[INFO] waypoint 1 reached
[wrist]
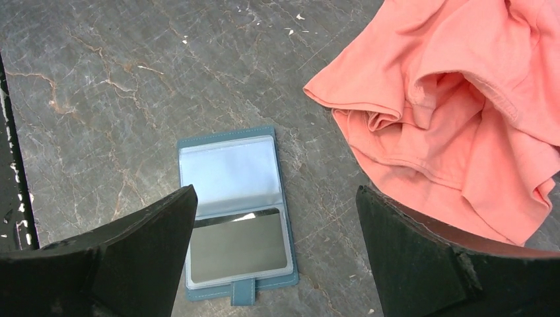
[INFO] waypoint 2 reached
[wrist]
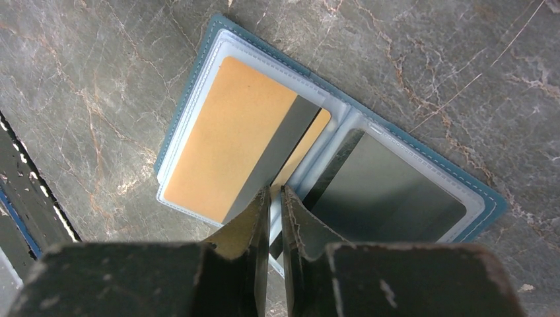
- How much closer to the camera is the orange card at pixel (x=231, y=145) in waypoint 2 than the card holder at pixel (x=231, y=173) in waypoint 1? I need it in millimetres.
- 141 millimeters
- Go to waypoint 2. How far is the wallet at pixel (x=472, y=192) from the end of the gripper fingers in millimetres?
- 88 millimeters
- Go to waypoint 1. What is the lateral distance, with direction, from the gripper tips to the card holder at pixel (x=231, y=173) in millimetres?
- Left: 44 millimeters
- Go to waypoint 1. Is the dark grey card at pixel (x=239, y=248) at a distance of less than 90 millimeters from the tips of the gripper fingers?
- No
